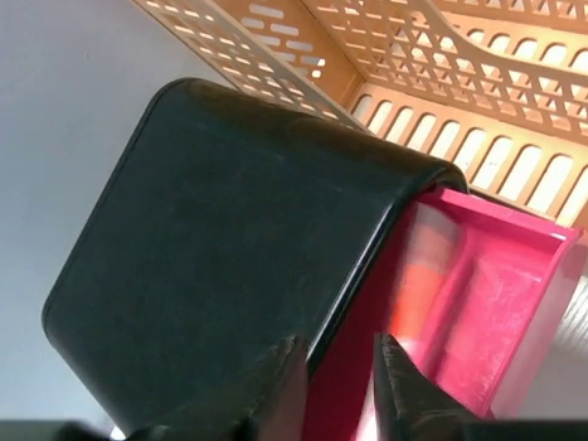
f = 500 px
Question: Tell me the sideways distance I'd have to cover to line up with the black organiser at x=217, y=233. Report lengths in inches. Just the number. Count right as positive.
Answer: -2.4

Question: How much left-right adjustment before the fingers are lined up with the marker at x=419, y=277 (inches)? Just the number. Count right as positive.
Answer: 1.3

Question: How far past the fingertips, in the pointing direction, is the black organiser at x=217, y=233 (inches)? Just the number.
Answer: 3.4

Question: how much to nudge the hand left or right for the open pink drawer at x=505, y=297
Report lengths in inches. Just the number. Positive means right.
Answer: 2.7

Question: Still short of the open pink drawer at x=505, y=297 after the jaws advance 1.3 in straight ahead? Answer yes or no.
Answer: yes

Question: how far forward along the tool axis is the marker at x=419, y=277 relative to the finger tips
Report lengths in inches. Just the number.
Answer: 2.3

